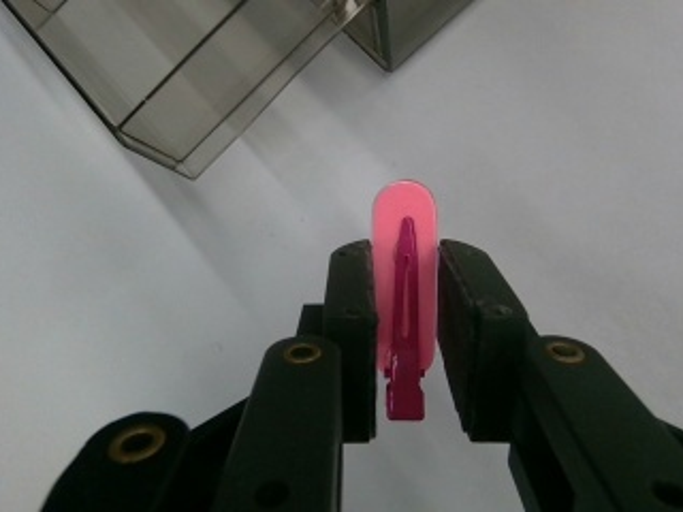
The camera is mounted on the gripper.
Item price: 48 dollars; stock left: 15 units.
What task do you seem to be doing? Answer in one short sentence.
I seem to be picking up or placing a pink hair clip.
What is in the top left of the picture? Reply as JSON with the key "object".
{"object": "clear, smoky-tinted plastic container with dividers"}
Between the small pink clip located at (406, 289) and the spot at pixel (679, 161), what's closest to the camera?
the small pink clip located at (406, 289)
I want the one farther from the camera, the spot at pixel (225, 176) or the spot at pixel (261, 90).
the spot at pixel (225, 176)
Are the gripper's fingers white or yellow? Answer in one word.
Black
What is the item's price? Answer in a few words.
48 dollars
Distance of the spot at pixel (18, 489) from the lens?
0.164 m
